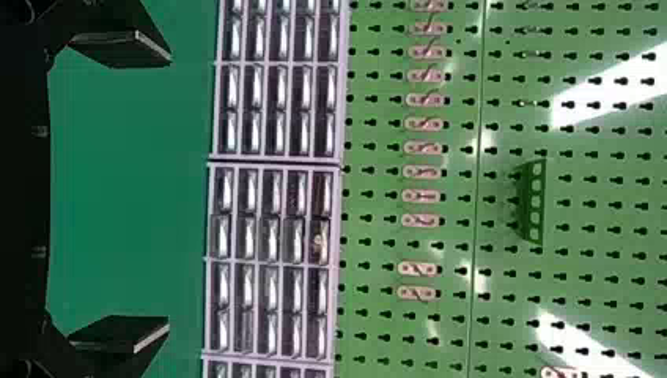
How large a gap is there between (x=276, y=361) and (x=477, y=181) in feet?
1.68

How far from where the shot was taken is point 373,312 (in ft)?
2.34

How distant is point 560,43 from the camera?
2.246ft

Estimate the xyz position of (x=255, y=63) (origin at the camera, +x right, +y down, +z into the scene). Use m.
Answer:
(-0.135, -0.219, 0.577)

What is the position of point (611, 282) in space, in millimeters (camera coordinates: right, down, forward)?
(557, 183, 678)

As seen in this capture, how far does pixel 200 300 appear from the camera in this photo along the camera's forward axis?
1.878 ft

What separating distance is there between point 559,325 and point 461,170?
37.6 cm

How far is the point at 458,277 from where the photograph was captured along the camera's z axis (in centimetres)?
69.9

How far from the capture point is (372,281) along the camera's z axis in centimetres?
71.3

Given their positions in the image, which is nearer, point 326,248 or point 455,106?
point 326,248

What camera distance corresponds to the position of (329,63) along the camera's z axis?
56.7 cm

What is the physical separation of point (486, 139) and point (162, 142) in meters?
0.60

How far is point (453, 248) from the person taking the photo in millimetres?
700

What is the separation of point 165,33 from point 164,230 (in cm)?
26.7

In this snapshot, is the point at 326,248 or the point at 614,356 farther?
the point at 614,356

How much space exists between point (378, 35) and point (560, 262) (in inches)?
23.60

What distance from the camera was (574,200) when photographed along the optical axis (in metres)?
0.68

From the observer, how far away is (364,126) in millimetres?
715

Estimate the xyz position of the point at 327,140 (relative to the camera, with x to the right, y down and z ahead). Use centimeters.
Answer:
(-1.2, -8.5, 56.3)

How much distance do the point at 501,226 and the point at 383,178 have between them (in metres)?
0.26

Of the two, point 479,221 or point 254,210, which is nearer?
point 254,210
